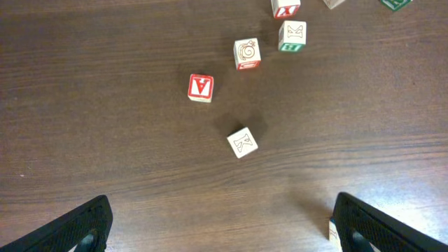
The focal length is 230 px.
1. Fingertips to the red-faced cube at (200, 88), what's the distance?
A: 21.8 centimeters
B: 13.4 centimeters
A
